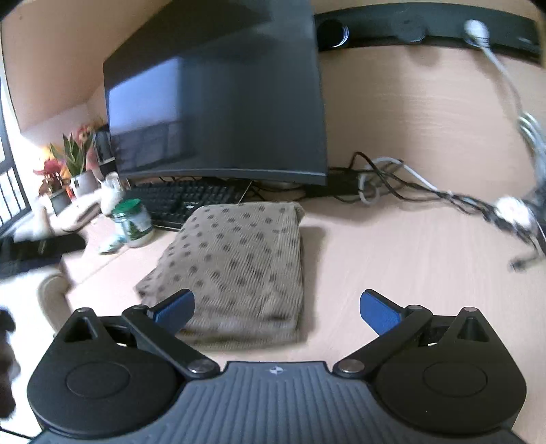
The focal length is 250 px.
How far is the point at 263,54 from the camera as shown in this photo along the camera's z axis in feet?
0.947

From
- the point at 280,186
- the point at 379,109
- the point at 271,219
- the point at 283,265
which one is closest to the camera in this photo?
the point at 283,265

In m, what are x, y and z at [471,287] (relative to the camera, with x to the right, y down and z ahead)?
(0.234, 0.063, 0.229)

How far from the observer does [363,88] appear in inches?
15.67

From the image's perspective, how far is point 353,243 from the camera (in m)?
0.351

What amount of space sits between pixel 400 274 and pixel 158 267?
0.996 feet

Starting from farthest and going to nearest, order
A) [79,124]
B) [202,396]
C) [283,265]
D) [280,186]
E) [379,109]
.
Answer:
1. [79,124]
2. [280,186]
3. [379,109]
4. [283,265]
5. [202,396]

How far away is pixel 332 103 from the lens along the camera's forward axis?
44.7 cm

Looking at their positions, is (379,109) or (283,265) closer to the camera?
(283,265)

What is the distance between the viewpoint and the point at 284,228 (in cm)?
31.9

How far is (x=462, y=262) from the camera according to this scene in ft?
0.875

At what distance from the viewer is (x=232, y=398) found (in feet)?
0.146

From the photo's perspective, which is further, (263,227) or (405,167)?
(405,167)

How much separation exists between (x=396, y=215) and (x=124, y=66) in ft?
2.351

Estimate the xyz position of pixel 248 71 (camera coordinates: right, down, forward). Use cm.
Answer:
(-3.4, -23.3, 31.4)

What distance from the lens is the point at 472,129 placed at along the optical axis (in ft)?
1.037

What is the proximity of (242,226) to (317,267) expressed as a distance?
10.8 cm

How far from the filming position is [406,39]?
0.916ft

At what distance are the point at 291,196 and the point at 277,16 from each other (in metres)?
0.338

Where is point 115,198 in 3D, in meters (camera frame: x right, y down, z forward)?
(-0.468, -0.104, 0.655)

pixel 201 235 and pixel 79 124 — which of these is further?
pixel 79 124

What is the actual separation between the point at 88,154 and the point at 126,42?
0.770 meters

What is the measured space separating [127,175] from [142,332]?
736mm
